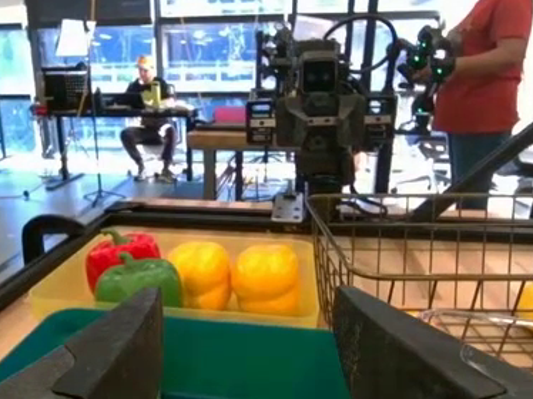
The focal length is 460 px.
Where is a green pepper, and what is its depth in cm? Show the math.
Pixel: (141, 274)
Edges: (99, 276), (179, 281)
Span in the image = √((179 - 99)² + (281 - 276)²) = 80 px
Physical span ≈ 7.4 cm
Distance = focal length · physical span / span in the image = 460 · 7.4 / 80 = 42.5 cm
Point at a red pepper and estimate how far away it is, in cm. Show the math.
Pixel: (107, 251)
Edges: (86, 267), (147, 235)
Span in the image = √((147 - 86)² + (267 - 235)²) = 69 px
Physical span ≈ 7.7 cm
Distance = focal length · physical span / span in the image = 460 · 7.7 / 69 = 51.3 cm
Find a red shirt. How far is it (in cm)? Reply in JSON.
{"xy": [478, 99], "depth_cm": 196.7}
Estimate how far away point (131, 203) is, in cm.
91.0
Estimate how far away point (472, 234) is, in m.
0.742
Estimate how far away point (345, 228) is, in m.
0.769
